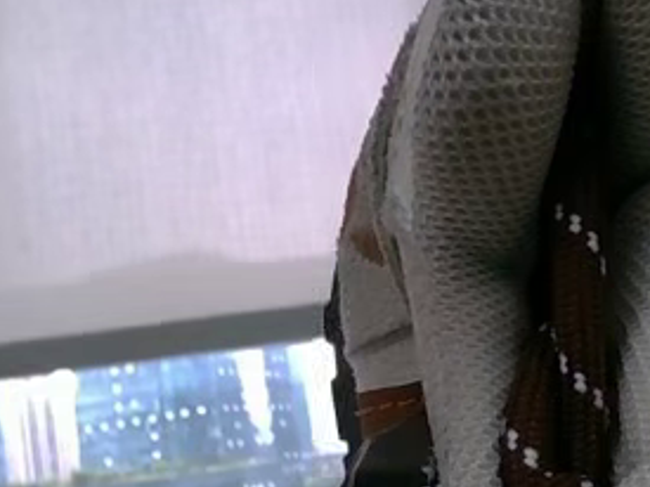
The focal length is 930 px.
Measured from the camera, the surface at x=109, y=204 sits behind the surface at x=426, y=329 by 30.3 inches.
The straight-line distance between the surface at x=438, y=190 and the surface at x=109, y=204 is 31.3 inches.
The distance separating the surface at x=209, y=124 and the surface at x=419, y=213 is roughly 31.0 inches.
Taking depth into account, the surface at x=639, y=15 and the surface at x=426, y=329 are 1.1 inches apart.
The camera depth at the surface at x=438, y=190 is 2.9 inches.
In camera coordinates, the surface at x=459, y=117 has a depth of 2.8 inches.
The camera depth at the surface at x=209, y=124 is 33.4 inches.
Judging by eye, the surface at x=419, y=213 is 2.9 inches from the camera.
